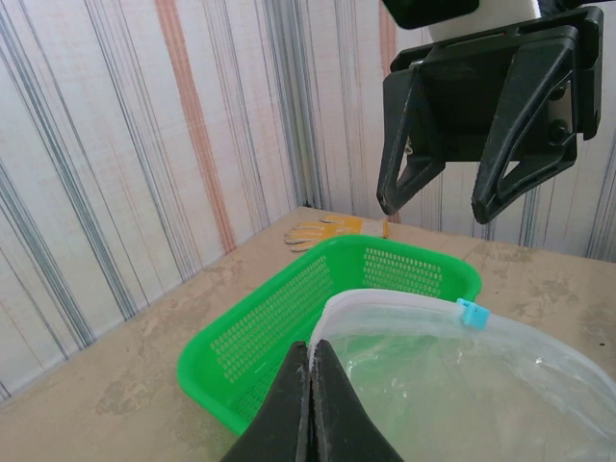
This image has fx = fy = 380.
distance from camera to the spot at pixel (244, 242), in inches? About 36.6 in from the camera.
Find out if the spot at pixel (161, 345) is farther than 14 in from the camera yes
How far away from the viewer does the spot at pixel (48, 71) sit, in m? Close to 0.553 m.
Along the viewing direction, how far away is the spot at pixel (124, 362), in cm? Its depth is about 59.0 cm.
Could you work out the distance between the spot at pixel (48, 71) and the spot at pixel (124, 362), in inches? Roughly 18.0 in.
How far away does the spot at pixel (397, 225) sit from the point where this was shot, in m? About 0.860 m from the camera.
